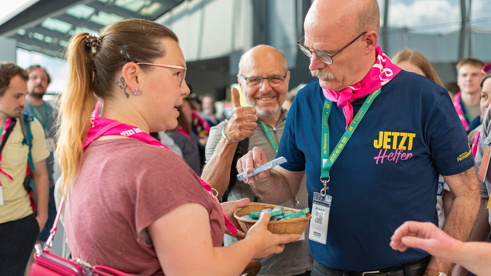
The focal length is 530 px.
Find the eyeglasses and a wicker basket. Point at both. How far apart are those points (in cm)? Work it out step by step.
Eyeglasses: at (323, 54), depth: about 144.1 cm
Wicker basket: at (272, 225), depth: about 130.3 cm
Gap across the image: about 46.8 cm
Depth gap = 144.1 - 130.3 = 13.8 cm
Total distance = sqrt(gap across the image^2 + depth gap^2) = sqrt(46.8^2 + 13.8^2) = 48.8 cm
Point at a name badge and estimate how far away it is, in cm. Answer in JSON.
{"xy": [319, 218], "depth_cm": 143.4}
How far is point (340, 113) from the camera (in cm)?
146.8
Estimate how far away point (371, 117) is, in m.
1.413
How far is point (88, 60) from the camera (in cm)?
124.4
